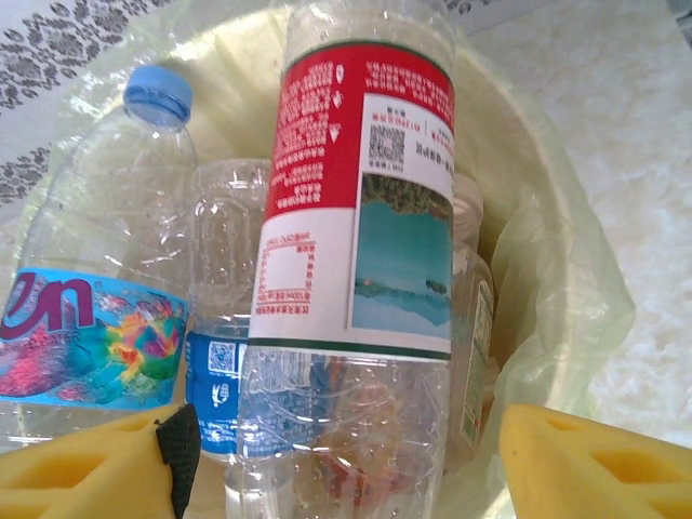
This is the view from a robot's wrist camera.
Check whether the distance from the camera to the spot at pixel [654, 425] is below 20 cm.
No.

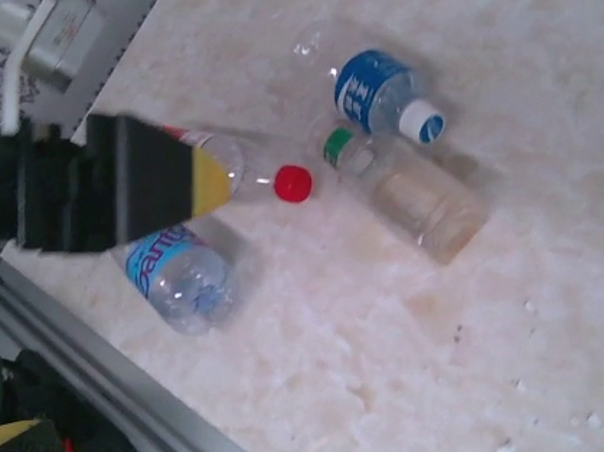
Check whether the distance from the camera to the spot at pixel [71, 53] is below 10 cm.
No.

